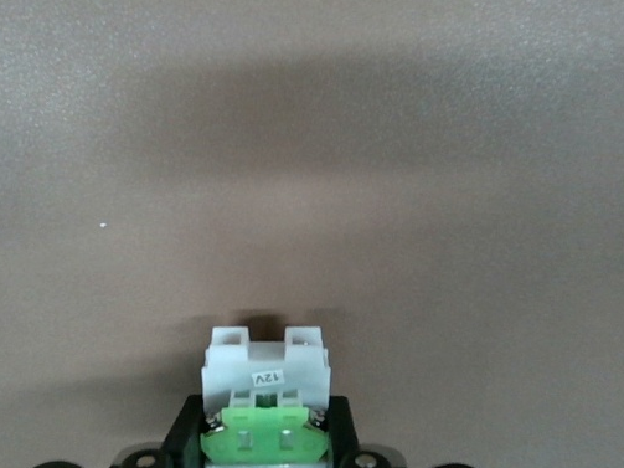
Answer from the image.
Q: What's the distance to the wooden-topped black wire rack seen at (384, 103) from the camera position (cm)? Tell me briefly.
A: I don't see any wooden-topped black wire rack in this image.
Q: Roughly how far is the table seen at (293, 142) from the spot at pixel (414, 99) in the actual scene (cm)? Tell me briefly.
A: Close to 4 cm.
